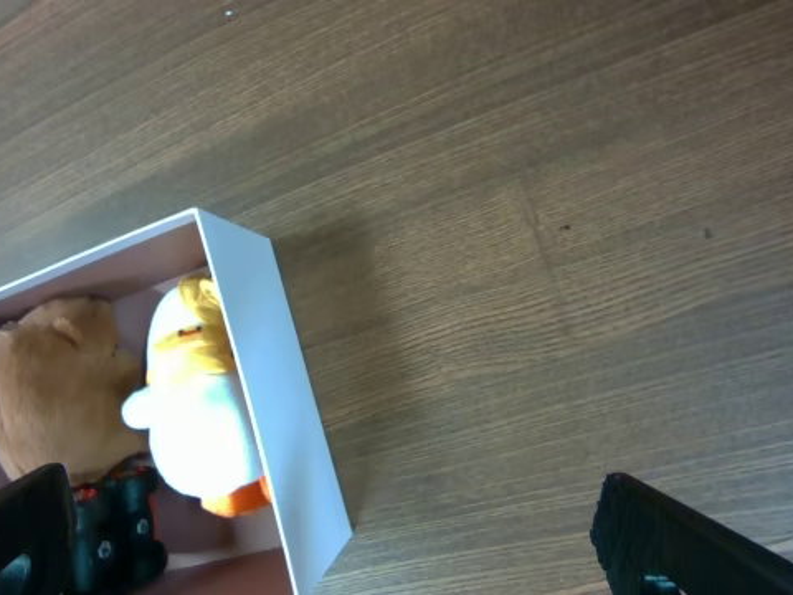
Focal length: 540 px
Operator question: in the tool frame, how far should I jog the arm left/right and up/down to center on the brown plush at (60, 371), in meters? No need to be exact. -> Aligning the claw with the brown plush at (60, 371) in the tool frame takes 0.15m to the left and 0.09m down.
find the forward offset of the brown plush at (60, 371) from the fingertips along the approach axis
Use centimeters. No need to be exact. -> Estimated 17cm.
